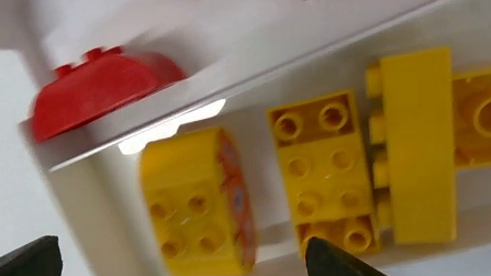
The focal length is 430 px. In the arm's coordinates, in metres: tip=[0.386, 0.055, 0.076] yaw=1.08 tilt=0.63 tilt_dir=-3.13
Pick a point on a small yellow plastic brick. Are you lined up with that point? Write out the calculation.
Small yellow plastic brick: pixel (194, 190)
Spot straight below the gripper: (197, 229)
Error right in the picture ~ -0.001 m
Error up in the picture ~ 0.015 m
Picture right, in the arm's axes = (cos(yaw), sin(yaw)) = (cos(1.08), sin(1.08)) = (0.471, 0.882)
Picture up, in the arm's axes = (-sin(yaw), cos(yaw)) = (-0.882, 0.471)
Move = error right * picture right + error up * picture up = -0.001 * (0.471, 0.882) + 0.015 * (-0.882, 0.471) = (-0.014, 0.006) m
New position = tip + move = (0.386, 0.055) + (-0.014, 0.006) = (0.372, 0.061) m
Distance to move = sqrt((-0.014)**2 + 0.006**2) = 0.015 m
Lined up (within 0.02 m)? 0.015 < 0.02, so yes
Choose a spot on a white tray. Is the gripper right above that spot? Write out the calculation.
White tray: pixel (260, 58)
Spot straight below the gripper: (197, 229)
Error right in the picture ~ 0.013 m
Error up in the picture ~ 0.061 m
Picture right, in the arm's axes = (cos(yaw), sin(yaw)) = (cos(1.08), sin(1.08)) = (0.471, 0.882)
Picture up, in the arm's axes = (-sin(yaw), cos(yaw)) = (-0.882, 0.471)
Move = error right * picture right + error up * picture up = 0.013 * (0.471, 0.882) + 0.061 * (-0.882, 0.471) = (-0.048, 0.040) m
New position = tip + move = (0.386, 0.055) + (-0.048, 0.040) = (0.338, 0.095) m
Distance to move = sqrt((-0.048)**2 + 0.040**2) = 0.062 m
Lined up (within 0.02 m)? 0.062 >= 0.02, so no
